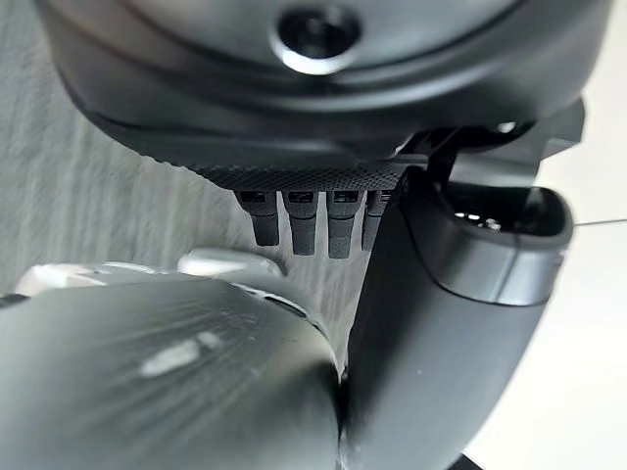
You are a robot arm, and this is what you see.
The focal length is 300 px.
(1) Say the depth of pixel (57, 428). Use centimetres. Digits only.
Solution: 5.4
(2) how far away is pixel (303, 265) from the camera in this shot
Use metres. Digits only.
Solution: 0.654
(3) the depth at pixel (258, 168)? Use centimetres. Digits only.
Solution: 8.1
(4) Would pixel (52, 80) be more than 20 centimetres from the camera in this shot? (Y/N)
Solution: Y
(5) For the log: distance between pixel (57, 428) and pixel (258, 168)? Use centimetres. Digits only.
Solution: 6.9
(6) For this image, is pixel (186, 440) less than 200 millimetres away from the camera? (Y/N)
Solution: Y
